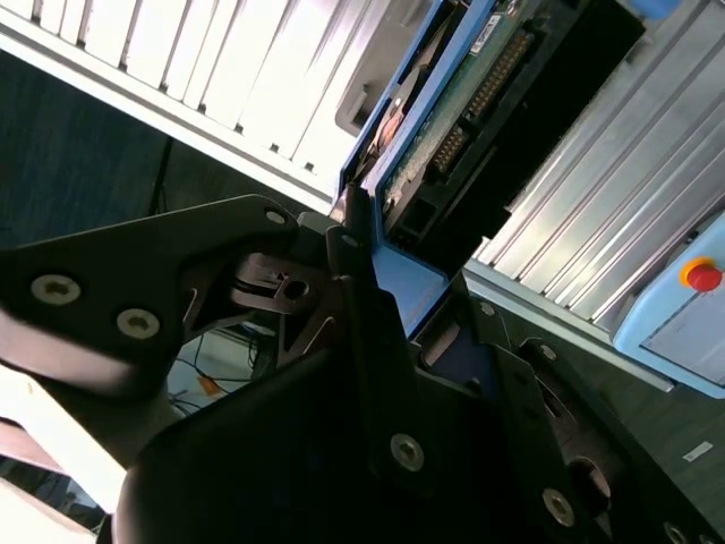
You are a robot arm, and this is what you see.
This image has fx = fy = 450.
**Question:** how far away is the surface at column 102, row 362 from the surface at column 31, row 198
**Answer:** 165 centimetres

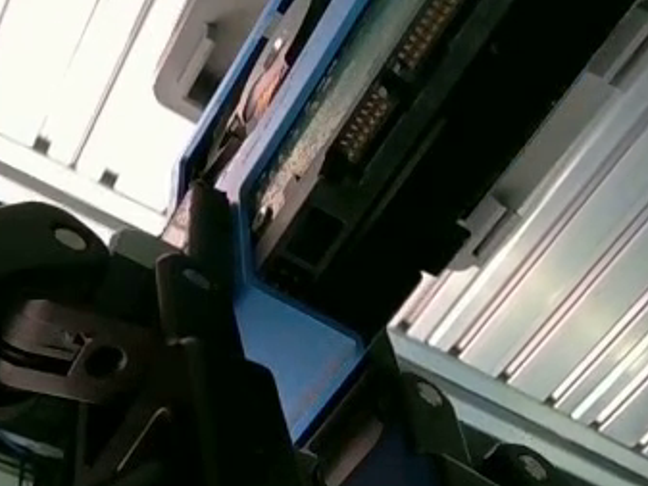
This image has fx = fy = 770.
**Question:** how far away is the surface at column 24, row 91 from the surface at column 618, row 298
**Answer:** 36 centimetres

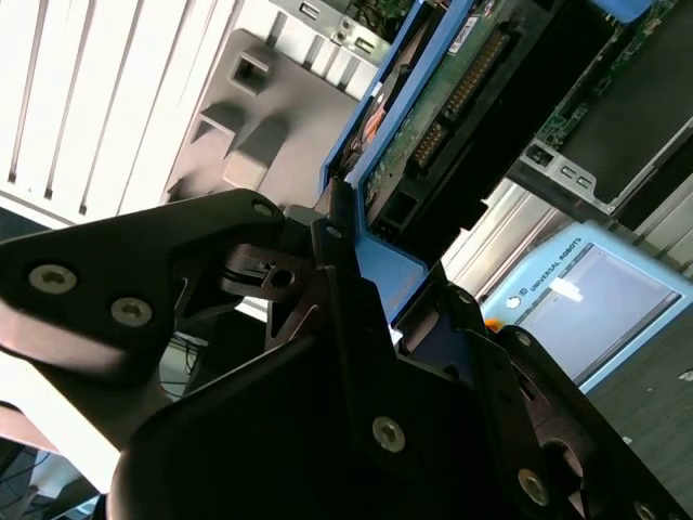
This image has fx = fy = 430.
**Question:** how far away is the surface at column 256, row 94 from the surface at column 474, row 372
**Answer:** 36 centimetres

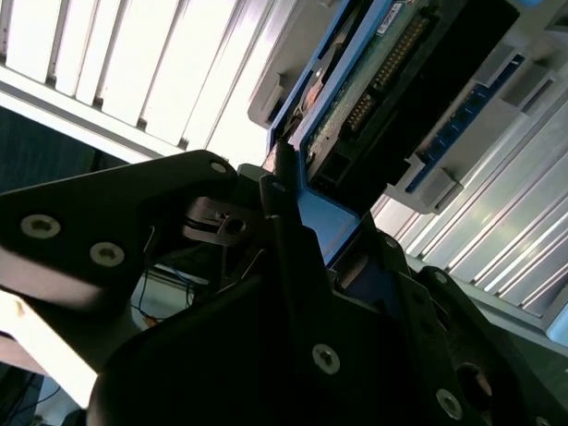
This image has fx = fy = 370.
**Question:** how far away is the surface at column 359, row 262 from the surface at column 174, row 55
**Answer:** 25 centimetres

